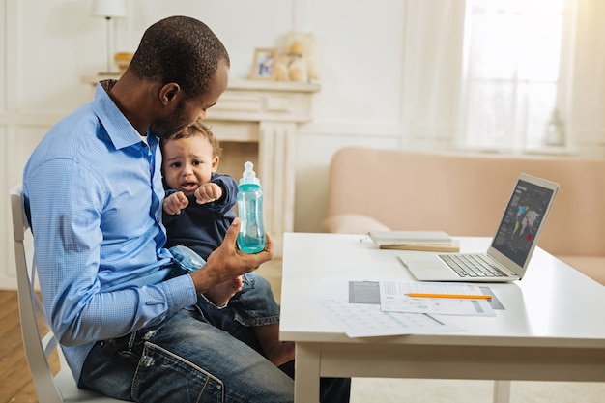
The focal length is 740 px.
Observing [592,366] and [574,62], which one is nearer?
[592,366]

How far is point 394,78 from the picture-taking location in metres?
4.05

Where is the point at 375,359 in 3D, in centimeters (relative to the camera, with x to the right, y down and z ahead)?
(14, 30, 139)

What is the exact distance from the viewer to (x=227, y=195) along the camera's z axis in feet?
6.56

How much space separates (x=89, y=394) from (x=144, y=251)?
0.32m

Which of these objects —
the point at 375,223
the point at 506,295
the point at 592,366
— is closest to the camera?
the point at 592,366

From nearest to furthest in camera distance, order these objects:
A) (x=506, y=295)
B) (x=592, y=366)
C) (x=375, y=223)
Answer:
1. (x=592, y=366)
2. (x=506, y=295)
3. (x=375, y=223)

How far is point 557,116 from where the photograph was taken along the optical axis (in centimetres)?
400

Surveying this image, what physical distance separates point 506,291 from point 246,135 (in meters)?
2.36

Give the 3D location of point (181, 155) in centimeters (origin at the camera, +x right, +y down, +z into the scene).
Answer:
(-33, -13, 202)

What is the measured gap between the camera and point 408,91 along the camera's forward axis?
13.3ft

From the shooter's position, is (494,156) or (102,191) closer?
(102,191)

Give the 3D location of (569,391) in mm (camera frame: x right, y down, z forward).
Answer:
(1032, 736, 2871)

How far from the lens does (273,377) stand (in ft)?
4.92

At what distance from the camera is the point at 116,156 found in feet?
5.01

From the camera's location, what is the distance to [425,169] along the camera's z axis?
3.77 metres

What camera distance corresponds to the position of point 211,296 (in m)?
1.77

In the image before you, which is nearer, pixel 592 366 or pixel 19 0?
pixel 592 366

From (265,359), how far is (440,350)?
0.37 meters

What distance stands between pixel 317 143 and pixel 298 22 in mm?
657

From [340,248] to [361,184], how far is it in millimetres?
1646

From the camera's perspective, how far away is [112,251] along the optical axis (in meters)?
1.52

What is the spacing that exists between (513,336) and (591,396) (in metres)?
1.69
